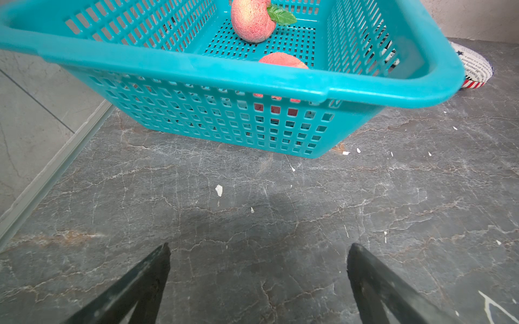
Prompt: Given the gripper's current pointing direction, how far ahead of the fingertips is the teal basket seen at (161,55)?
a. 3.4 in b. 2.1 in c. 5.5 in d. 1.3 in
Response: d

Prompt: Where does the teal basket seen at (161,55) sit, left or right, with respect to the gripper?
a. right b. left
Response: b

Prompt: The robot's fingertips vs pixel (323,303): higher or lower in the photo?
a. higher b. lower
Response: a

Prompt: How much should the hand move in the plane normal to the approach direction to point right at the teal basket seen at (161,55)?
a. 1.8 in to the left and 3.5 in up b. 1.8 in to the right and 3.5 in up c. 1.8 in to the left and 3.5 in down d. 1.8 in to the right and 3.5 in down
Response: a

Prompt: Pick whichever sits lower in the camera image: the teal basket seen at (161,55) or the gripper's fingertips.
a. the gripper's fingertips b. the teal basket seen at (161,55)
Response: a

